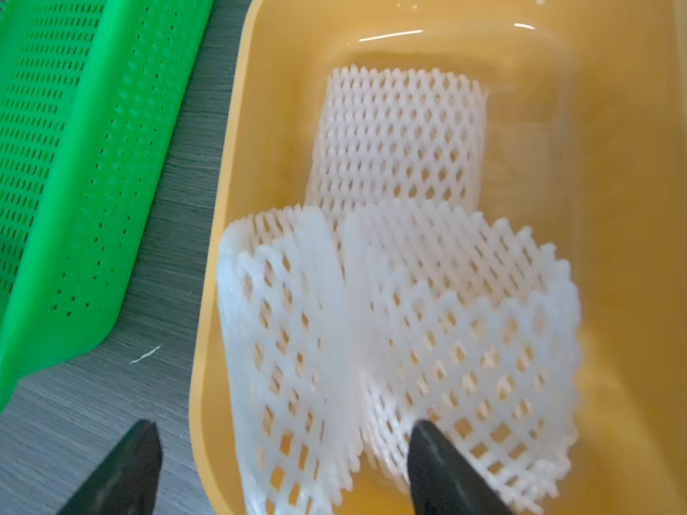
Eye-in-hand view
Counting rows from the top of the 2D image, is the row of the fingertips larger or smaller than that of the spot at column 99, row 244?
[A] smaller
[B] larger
[B] larger
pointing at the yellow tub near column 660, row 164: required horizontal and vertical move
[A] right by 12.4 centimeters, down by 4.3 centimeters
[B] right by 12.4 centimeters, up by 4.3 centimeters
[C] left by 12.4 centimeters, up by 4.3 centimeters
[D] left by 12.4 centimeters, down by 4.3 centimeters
[B] right by 12.4 centimeters, up by 4.3 centimeters
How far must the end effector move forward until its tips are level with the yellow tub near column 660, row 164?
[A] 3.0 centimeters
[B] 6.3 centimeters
[B] 6.3 centimeters
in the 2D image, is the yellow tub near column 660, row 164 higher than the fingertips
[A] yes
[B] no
[A] yes
